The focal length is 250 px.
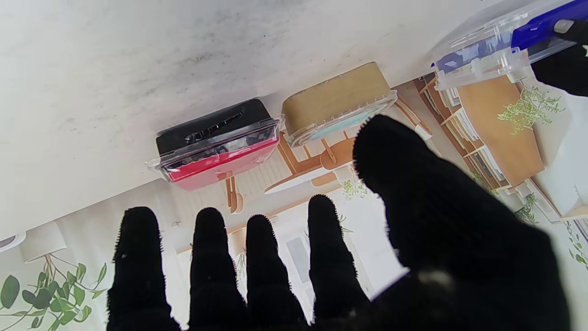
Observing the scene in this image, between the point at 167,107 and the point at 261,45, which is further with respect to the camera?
the point at 167,107

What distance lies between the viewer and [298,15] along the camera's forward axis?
0.597 feet

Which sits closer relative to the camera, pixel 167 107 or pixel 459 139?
pixel 167 107

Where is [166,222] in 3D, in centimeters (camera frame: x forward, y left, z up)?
(56.2, 26.7, -11.8)

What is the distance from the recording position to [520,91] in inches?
29.58

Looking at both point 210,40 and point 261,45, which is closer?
point 210,40

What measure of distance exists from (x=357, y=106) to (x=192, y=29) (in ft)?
0.812

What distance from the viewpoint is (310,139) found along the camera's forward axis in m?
0.414

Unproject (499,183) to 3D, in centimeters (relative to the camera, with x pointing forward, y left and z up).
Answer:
(72.7, -62.5, -4.0)

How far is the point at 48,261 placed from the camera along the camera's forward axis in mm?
525

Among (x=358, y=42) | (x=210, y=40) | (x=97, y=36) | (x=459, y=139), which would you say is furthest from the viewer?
(x=459, y=139)

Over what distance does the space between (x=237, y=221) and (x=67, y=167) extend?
0.357 m

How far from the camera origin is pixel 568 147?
749 mm

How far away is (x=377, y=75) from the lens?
35.3 cm

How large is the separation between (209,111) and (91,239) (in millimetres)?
478

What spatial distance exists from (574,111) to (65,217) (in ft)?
4.555

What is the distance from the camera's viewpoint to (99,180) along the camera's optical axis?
0.358 m

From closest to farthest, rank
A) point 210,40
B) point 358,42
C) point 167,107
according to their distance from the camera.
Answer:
point 210,40 → point 167,107 → point 358,42

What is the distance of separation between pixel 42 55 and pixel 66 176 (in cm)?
22.2

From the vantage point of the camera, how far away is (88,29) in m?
0.122

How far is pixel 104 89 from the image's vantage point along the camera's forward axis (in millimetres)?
171

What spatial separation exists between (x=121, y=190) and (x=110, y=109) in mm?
322

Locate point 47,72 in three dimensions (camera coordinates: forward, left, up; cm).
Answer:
(13.6, 13.1, 5.4)
